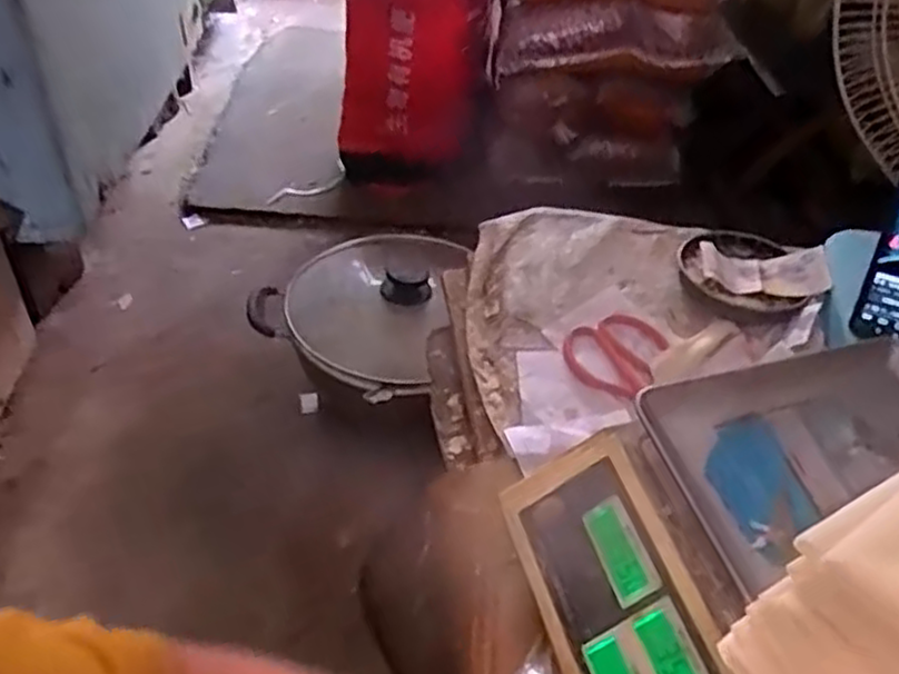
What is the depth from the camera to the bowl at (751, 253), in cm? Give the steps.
Edge pixels: (679, 274), (815, 296)
Real size across the line of sight: about 14.3 cm
Size in pixels = sqrt((815 - 679)^2 + (296 - 274)^2) = 138 px
Focal length: about 800 px
Distance from the camera = focal length * real size / size in pixels = 800 * 14.3 / 138 = 82.9 cm
